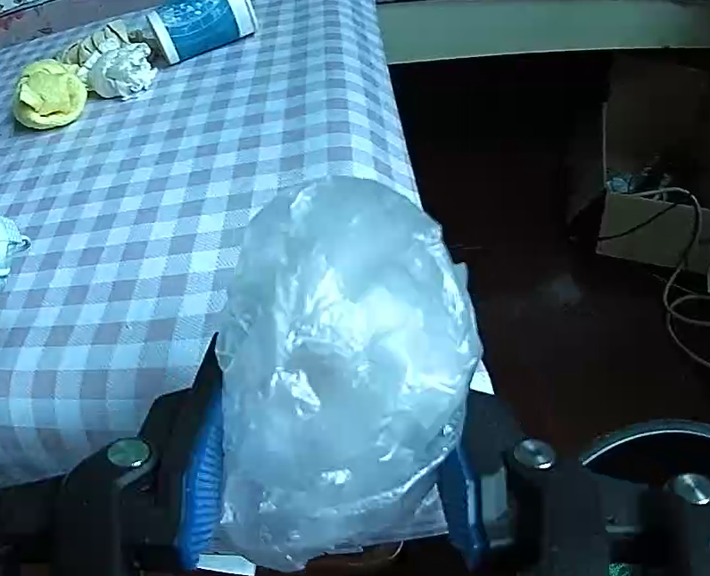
**How far is point (196, 172) from where the picture was taken?**
approx. 32.5cm

**What's the camera depth reading for point (707, 57)?**
approx. 76.5cm

**What depth does the camera see point (206, 30) at?**
approx. 41.6cm

**Quick check: how far is point (507, 77) from point (585, 524)?**
approx. 121.9cm

**From where this photo was taken, how far away is point (43, 38)?**
approx. 57.2cm

